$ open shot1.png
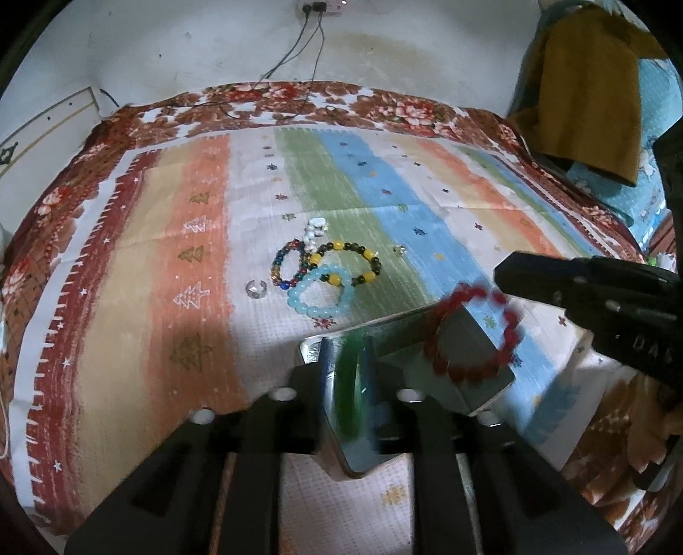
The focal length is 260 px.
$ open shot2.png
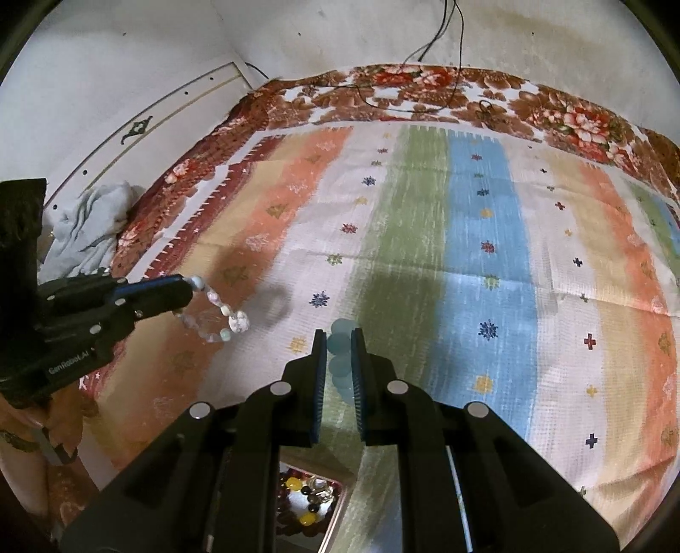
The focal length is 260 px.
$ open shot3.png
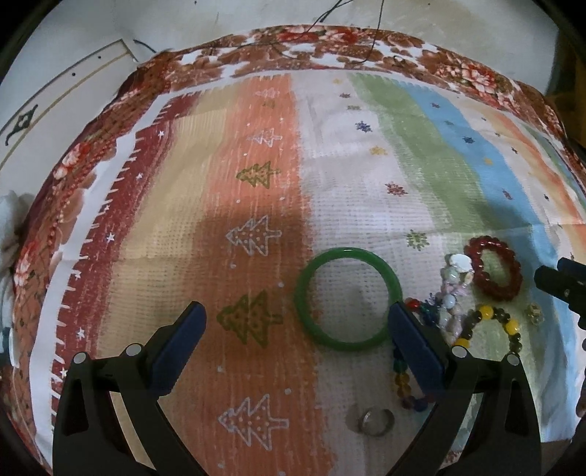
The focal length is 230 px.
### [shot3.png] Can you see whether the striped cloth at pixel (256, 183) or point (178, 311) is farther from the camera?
The striped cloth at pixel (256, 183)

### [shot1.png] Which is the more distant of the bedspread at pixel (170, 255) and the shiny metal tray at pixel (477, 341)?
The bedspread

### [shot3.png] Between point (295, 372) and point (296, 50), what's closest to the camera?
Point (295, 372)

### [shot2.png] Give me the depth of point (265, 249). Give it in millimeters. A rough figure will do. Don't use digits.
Three hundred sixty-eight millimetres

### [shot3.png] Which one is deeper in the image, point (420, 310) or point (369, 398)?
Point (420, 310)

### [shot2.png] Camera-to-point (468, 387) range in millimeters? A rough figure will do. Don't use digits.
Two hundred eight millimetres

